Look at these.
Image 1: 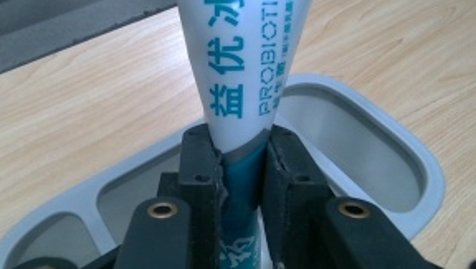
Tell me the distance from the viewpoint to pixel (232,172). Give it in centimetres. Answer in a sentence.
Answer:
The distance from the camera to pixel (232,172) is 9.2 cm.
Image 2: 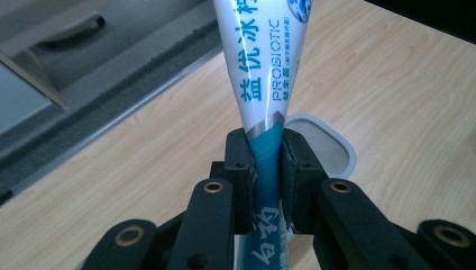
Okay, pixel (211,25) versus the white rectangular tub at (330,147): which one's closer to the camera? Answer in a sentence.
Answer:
Comparing pixel (211,25) and the white rectangular tub at (330,147), the smaller distance from the camera belongs to the white rectangular tub at (330,147).
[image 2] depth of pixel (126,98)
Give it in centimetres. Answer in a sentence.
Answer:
The range from the camera to pixel (126,98) is 127.1 cm.
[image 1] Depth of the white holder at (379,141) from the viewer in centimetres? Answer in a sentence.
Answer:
Measured from the camera, the white holder at (379,141) is 15.2 cm away.
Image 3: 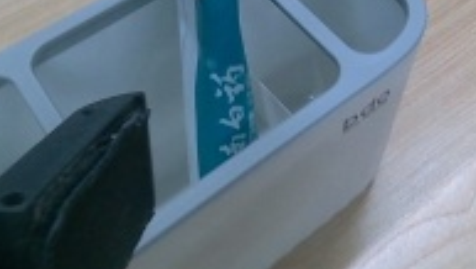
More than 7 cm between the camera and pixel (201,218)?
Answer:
Yes
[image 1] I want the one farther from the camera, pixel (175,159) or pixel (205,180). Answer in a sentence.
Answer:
Between pixel (175,159) and pixel (205,180), the more distant from the lens is pixel (175,159).
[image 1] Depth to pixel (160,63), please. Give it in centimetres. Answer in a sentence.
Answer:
The camera sees pixel (160,63) at a depth of 33.4 cm.
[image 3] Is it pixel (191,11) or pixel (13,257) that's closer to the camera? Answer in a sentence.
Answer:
When pixel (191,11) and pixel (13,257) are compared by distance to the camera, the closer is pixel (13,257).
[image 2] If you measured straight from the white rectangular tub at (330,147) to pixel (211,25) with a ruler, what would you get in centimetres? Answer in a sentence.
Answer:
A straight line from the white rectangular tub at (330,147) to pixel (211,25) would be 141.7 cm long.
